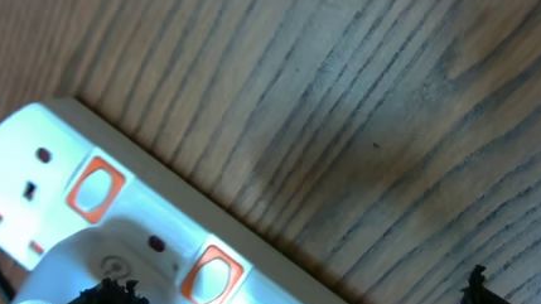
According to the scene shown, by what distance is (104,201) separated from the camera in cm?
15.4

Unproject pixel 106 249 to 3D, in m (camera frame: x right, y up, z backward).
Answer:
(-0.053, -0.031, -0.136)

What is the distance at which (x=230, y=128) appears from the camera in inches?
6.17

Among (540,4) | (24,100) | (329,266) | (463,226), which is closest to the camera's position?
(540,4)

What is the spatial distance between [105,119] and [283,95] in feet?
0.260

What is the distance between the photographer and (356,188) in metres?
0.145

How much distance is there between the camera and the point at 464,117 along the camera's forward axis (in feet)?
0.416

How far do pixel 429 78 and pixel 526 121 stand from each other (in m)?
0.032

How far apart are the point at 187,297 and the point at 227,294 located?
1.5 cm

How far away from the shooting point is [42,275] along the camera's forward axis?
12.8cm

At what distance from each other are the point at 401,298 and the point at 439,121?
67mm

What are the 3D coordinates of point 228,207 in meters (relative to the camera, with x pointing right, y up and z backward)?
(-0.016, -0.022, -0.165)

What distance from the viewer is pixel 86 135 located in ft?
0.523

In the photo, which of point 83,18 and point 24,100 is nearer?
point 83,18

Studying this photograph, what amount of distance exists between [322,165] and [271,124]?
2.4 cm

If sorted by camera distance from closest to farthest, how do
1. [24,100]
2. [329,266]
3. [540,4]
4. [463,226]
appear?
[540,4] → [463,226] → [329,266] → [24,100]

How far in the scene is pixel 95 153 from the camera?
0.156 metres

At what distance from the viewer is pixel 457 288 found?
141 millimetres

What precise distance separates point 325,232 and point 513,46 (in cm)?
8.9

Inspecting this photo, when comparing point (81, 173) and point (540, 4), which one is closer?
point (540, 4)

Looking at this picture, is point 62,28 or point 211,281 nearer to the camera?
point 211,281

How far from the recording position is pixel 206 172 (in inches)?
6.49

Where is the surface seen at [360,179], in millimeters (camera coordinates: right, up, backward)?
(32, -10, -144)
